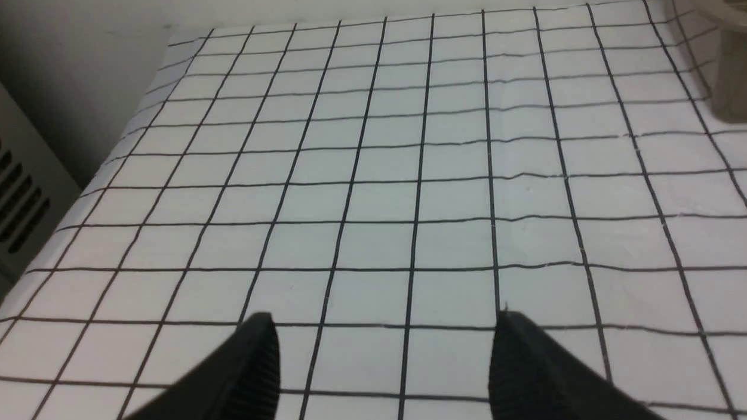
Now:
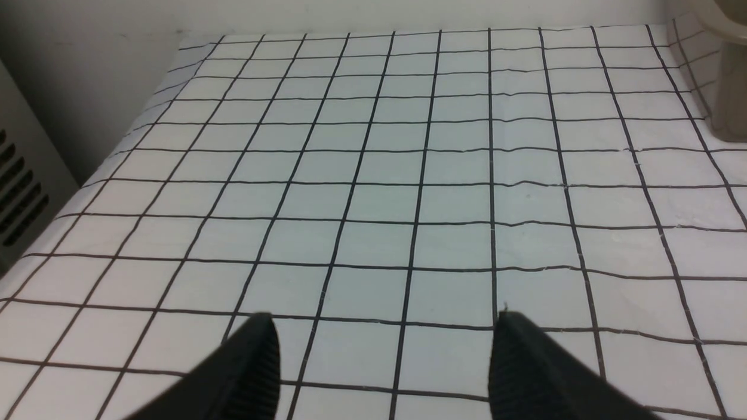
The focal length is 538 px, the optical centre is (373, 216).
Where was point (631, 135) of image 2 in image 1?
[630, 120]
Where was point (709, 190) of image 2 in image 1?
[711, 175]
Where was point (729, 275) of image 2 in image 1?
[732, 264]
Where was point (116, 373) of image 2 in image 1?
[127, 389]
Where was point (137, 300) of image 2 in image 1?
[142, 313]
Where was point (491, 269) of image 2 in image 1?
[493, 268]
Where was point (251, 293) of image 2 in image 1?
[255, 301]
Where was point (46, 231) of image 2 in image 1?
[47, 244]
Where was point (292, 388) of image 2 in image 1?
[300, 396]
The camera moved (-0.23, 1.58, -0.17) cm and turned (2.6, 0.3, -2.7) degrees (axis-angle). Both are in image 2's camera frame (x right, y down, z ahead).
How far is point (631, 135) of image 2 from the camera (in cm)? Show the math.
In image 1: (630, 120)
Lens distortion: small
Corrected for the turn = (630, 120) rotated by (-2.6, -0.3, 2.7) degrees = (629, 157)
Parallax in y = 157 - 135 = 22 px
Pixels from centre = 157 - 216 = -59 px
Depth = (focal length * move down - pixels from centre * move ahead) / parallax = (538 * 1.58 - (-59) * (-0.17)) / 22 = (850.04 - 10.03) / 22 = 840.01 / 22 = 38.2 cm
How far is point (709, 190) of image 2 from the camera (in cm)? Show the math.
In image 1: (711, 175)
Lens distortion: small
Corrected for the turn = (711, 175) rotated by (-2.6, -0.3, 2.7) degrees = (707, 215)
Parallax in y = 215 - 190 = 25 px
Pixels from centre = 215 - 216 = -1 px
Depth = (focal length * move down - pixels from centre * move ahead) / parallax = (538 * 1.58 - (-1) * (-0.17)) / 25 = (850.04 - 0.17) / 25 = 849.87 / 25 = 34.0 cm
